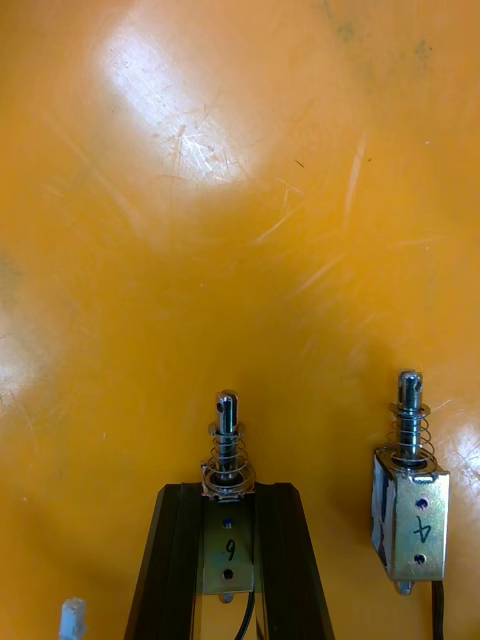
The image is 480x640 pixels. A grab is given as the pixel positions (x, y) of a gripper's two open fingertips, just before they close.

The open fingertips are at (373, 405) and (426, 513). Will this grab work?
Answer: No

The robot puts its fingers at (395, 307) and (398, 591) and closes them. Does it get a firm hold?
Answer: Yes

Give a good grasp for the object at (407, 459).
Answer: [[332, 463], [468, 459]]

